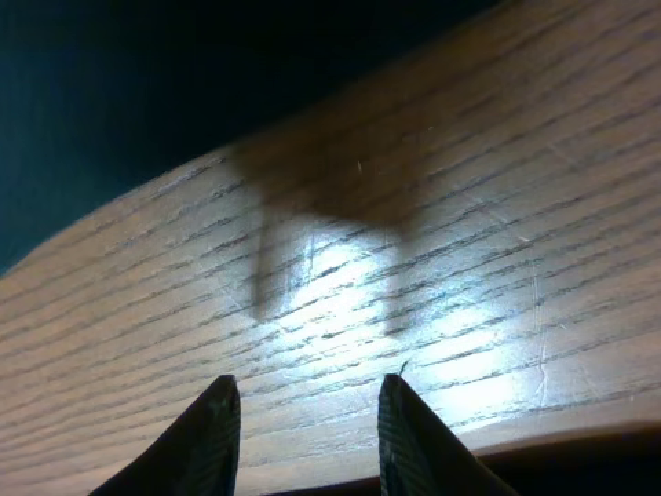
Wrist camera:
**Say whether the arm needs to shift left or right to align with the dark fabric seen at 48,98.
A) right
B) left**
B)

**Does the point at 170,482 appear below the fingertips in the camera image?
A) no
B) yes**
B)

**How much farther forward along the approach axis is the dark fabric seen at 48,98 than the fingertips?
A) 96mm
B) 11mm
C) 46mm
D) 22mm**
D)

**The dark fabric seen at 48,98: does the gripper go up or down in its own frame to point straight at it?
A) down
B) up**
B)

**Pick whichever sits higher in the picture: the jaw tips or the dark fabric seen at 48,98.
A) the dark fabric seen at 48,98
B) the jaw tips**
A)

